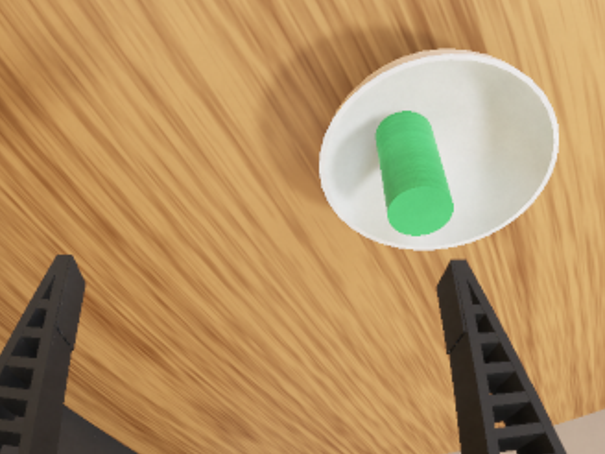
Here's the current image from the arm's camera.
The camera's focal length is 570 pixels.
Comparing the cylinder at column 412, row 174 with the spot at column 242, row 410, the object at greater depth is the spot at column 242, row 410.
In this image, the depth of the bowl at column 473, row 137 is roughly 34 centimeters.
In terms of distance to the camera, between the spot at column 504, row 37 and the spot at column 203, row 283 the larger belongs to the spot at column 203, row 283.
